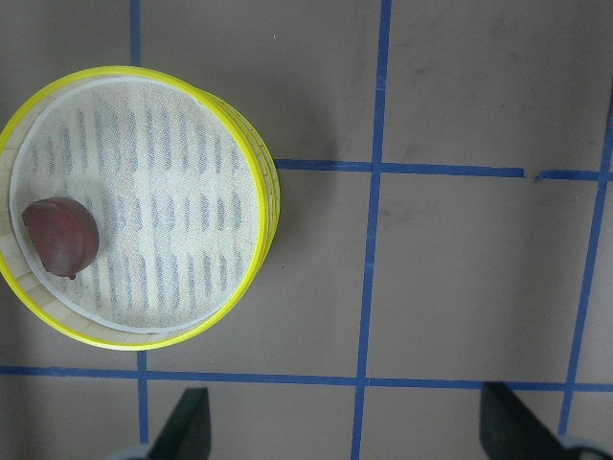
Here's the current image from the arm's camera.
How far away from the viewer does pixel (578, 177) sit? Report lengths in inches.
17.8 in
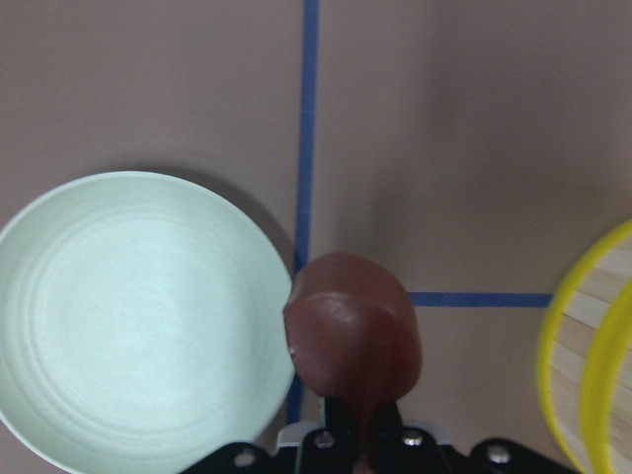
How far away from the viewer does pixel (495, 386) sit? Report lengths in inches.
12.6 in
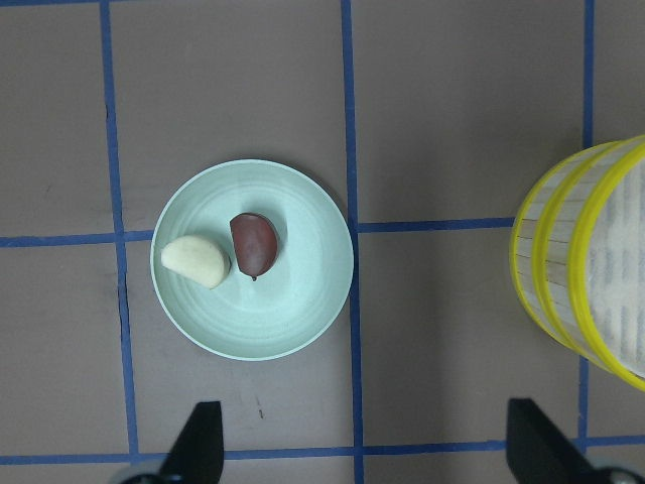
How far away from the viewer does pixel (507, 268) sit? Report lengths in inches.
19.3 in
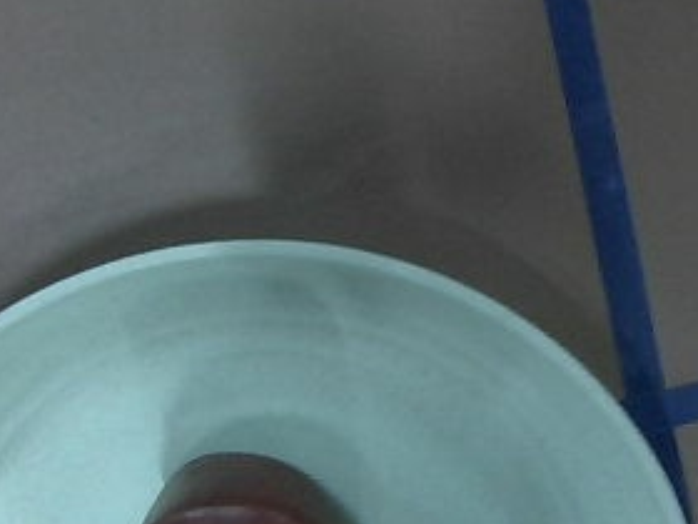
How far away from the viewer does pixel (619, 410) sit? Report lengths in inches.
9.8 in
